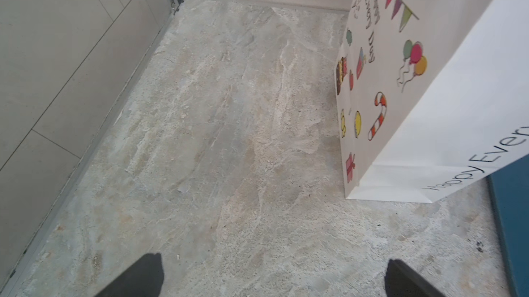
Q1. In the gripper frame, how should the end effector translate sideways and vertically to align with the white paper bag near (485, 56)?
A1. Right: 105 millimeters, up: 63 millimeters.

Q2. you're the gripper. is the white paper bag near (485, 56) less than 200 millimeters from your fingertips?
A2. Yep.

